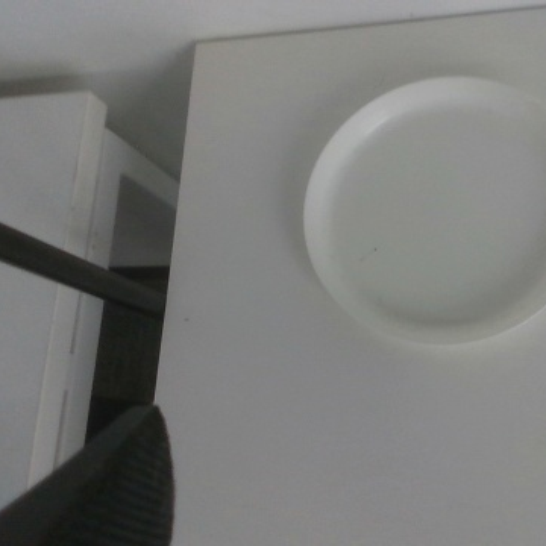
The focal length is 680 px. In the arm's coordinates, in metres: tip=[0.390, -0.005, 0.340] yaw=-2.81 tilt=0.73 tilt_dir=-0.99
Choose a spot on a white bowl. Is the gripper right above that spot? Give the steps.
White bowl: at (449, 208)
Where the gripper would land: (482, 480)
Gap right in the picture ≈ -0.005 m
Gap up in the picture ≈ 0.175 m
Picture right, in the arm's axes = (cos(yaw), sin(yaw)) = (cos(-2.81), sin(-2.81)) = (-0.946, -0.326)
Picture up, in the arm's axes = (-sin(yaw), cos(yaw)) = (0.326, -0.946)
Move = gap right · picture right + gap up · picture up = -0.005 · (-0.946, -0.326) + 0.175 · (0.326, -0.946) = (0.062, -0.164) m
Target = tip + move = (0.390, -0.005) + (0.062, -0.164) = (0.452, -0.169) m
Distance to move = √(0.062² + (-0.164)²) = 0.175 m
Lined up (within 0.02 m)? 0.175 ≥ 0.02, so no
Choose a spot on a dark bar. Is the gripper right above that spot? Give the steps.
Dark bar: at (3, 244)
Where the gripper would land: (482, 480)
Gap right in the picture ≈ -0.217 m
Gap up in the picture ≈ 0.120 m
Picture right, in the arm's axes = (cos(yaw), sin(yaw)) = (cos(-2.81), sin(-2.81)) = (-0.946, -0.326)
Picture up, in the arm's axes = (-sin(yaw), cos(yaw)) = (0.326, -0.946)
Move = gap right · picture right + gap up · picture up = -0.217 · (-0.946, -0.326) + 0.120 · (0.326, -0.946) = (0.244, -0.043) m
Target = tip + move = (0.390, -0.005) + (0.244, -0.043) = (0.634, -0.048) m
Distance to move = √(0.244² + (-0.043)²) = 0.248 m
Lined up (within 0.02 m)? 0.248 ≥ 0.02, so no
